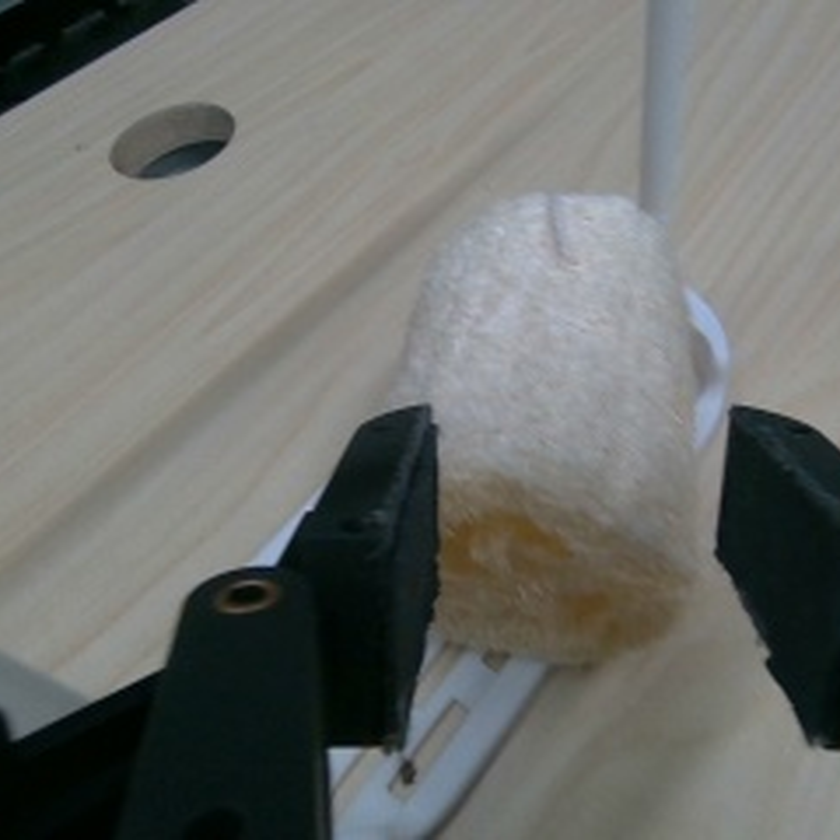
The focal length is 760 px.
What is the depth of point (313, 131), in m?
0.296
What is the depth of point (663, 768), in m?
0.154
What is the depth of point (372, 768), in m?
0.157
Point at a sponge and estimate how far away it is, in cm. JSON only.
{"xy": [547, 365], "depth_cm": 13.6}
